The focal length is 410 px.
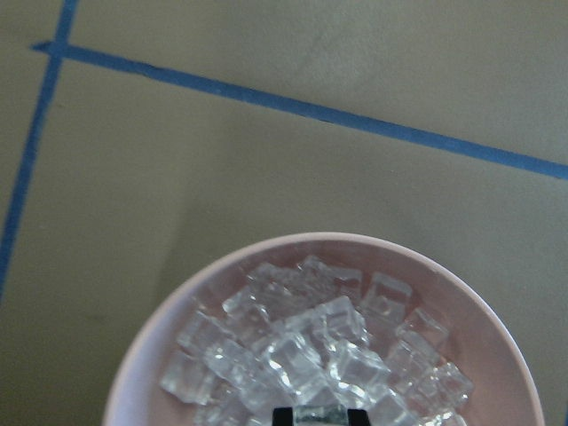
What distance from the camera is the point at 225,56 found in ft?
0.951

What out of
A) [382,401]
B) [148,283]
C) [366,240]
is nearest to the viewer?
[366,240]

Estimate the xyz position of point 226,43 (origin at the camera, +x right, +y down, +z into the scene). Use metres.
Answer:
(-0.041, -0.119, 0.290)

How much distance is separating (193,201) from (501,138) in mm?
225

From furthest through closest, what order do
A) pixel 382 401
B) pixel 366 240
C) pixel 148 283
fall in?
pixel 148 283 > pixel 382 401 > pixel 366 240

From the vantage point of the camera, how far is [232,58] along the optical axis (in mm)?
290

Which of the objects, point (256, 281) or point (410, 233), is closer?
point (256, 281)

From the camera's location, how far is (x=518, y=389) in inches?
7.62

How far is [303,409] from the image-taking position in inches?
5.95

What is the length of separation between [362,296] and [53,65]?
0.260 metres

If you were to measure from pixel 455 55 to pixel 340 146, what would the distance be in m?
0.108

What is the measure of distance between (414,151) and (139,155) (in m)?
0.193

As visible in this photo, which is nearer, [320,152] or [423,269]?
[423,269]

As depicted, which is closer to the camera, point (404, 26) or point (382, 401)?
point (382, 401)

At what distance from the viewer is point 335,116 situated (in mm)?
291

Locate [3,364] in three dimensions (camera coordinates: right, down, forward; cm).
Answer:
(-18.9, 10.3, 27.5)

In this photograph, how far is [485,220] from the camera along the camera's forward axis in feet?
0.957

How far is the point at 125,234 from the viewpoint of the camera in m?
0.282

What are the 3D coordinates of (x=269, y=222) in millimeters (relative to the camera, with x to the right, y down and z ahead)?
(-11, 7, 286)

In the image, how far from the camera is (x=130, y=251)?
28.1 cm

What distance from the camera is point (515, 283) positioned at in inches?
11.43

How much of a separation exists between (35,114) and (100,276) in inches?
4.77

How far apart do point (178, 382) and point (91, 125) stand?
180mm
